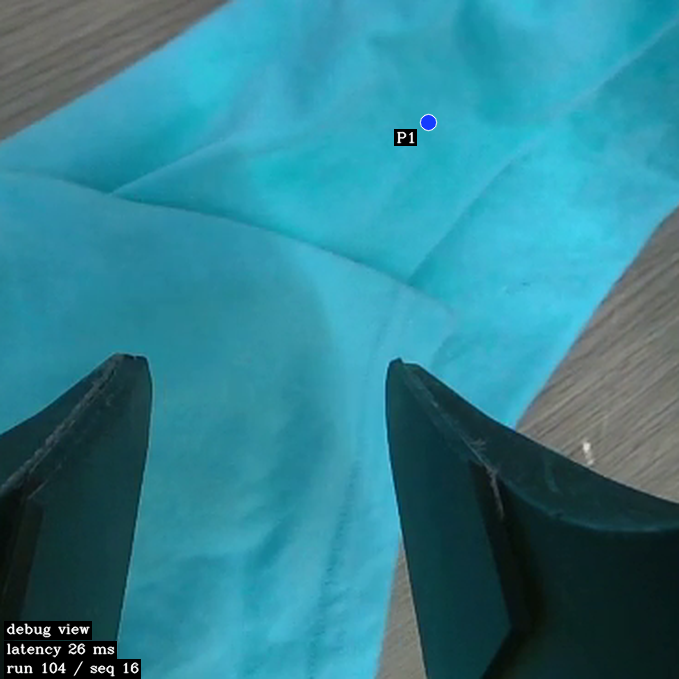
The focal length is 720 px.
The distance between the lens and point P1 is 7.8 inches.
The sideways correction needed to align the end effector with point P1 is 1.7 inches right.
